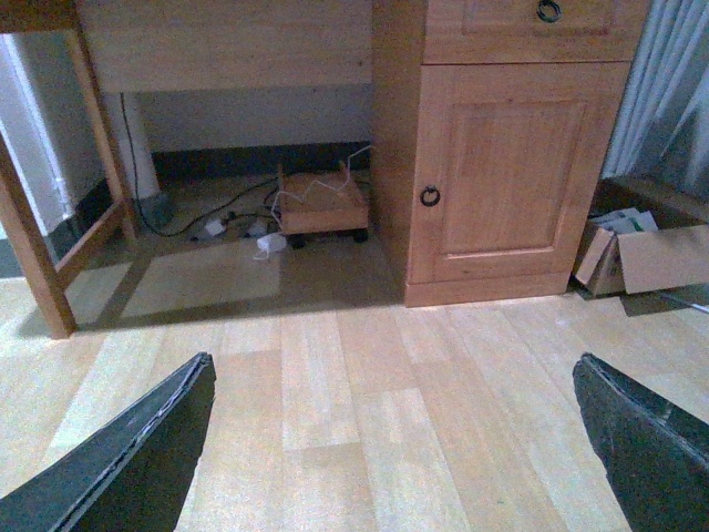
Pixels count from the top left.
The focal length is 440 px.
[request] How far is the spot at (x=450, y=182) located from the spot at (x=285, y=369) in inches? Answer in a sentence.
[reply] The distance separating the spot at (x=450, y=182) and the spot at (x=285, y=369) is roughly 20.1 inches.
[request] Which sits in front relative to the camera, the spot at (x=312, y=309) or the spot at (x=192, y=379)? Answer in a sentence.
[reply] When the spot at (x=312, y=309) and the spot at (x=192, y=379) are compared by distance to the camera, the closer is the spot at (x=192, y=379).
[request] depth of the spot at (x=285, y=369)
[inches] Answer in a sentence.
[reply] Relative to the camera, the spot at (x=285, y=369) sits at a depth of 35.1 inches.
